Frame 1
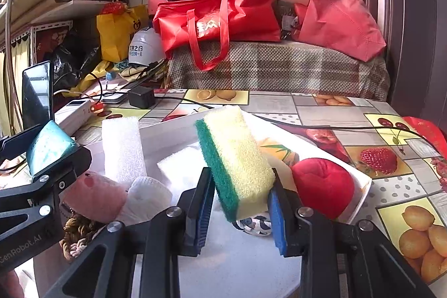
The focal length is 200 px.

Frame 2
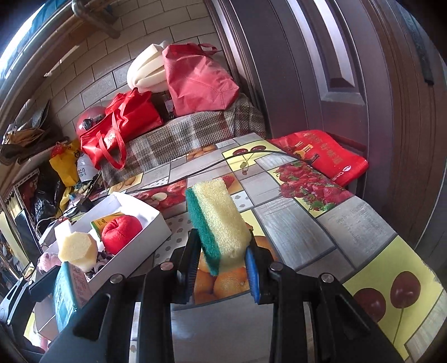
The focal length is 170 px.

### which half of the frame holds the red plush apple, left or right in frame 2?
Left.

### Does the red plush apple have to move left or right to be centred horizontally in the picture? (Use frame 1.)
Left.

